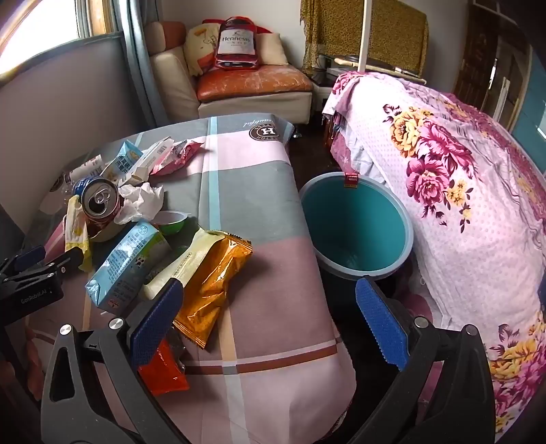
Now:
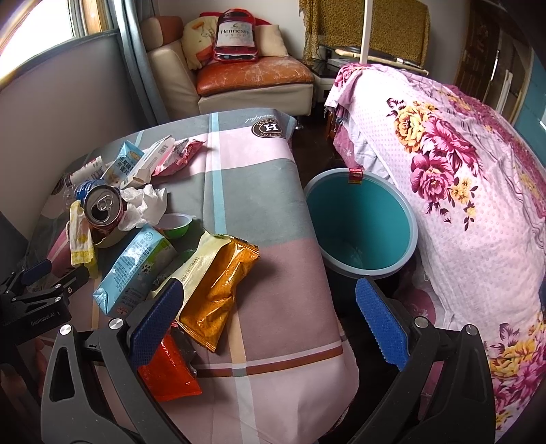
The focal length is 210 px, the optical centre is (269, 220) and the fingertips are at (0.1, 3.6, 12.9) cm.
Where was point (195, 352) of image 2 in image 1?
[185, 348]
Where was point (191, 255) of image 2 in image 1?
[185, 251]
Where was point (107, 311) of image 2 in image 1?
[98, 303]
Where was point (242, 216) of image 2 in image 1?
[237, 214]
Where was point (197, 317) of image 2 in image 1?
[188, 311]
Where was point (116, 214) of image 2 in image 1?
[113, 208]
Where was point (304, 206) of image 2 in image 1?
[298, 206]
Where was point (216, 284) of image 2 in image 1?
[208, 280]
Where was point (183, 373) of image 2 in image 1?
[171, 369]
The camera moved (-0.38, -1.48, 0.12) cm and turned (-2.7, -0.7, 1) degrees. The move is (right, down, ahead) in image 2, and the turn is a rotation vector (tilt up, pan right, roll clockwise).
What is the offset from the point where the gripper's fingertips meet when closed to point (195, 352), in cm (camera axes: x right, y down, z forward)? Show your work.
Match in image 1: (185, 348)
Lens distortion: too large to triangulate
Depth: about 18.6 cm
Right of the camera: about -8.1 cm
Down from the camera: about 14.4 cm
Offset = (right, down, depth) - fingertips = (-8.1, 14.4, 18.6) - (0.1, 3.6, 12.9) = (-8.2, 10.8, 5.7) cm
Between the fingers? no
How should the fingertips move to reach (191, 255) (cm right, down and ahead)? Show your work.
Match in image 1: (185, 251)
Lens distortion: small
With the camera's turn undone = (185, 251) rotated by (2.7, 0.7, -1) degrees = (189, 242)
Shift in y = 242 - 255 = -13 px
Pixels from centre = 242 - 220 = 22 px
Depth = (focal length * move down - pixels from centre * move ahead) / shift = (210 * (-1.48) - 22 * 0.12) / (-13) = (-310.8 - 2.64) / (-13) = -313.44 / (-13) = 24.1 cm
Right of the camera: about -9.5 cm
Down from the camera: about 4.3 cm
Offset = (right, down, depth) - fingertips = (-9.5, 4.3, 24.1) - (0.1, 3.6, 12.9) = (-9.6, 0.7, 11.2) cm
Between the fingers? no
